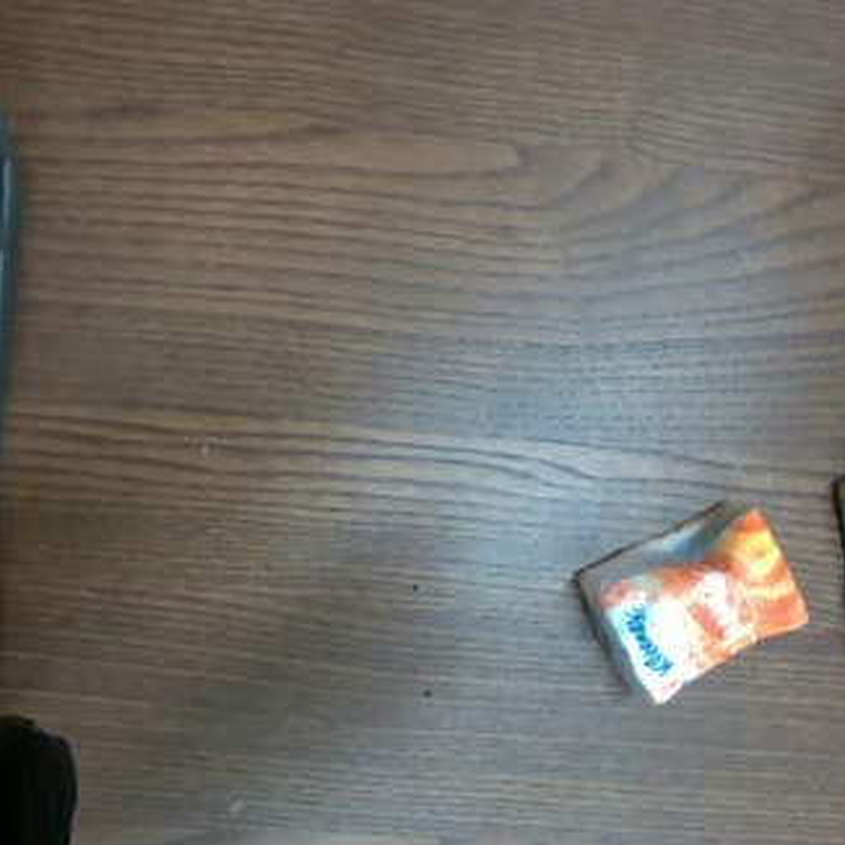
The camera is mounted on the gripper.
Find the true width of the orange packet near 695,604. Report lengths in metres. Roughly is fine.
About 0.08 metres
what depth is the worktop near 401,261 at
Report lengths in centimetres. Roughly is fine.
About 34 centimetres
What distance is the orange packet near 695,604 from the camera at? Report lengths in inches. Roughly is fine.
About 12 inches
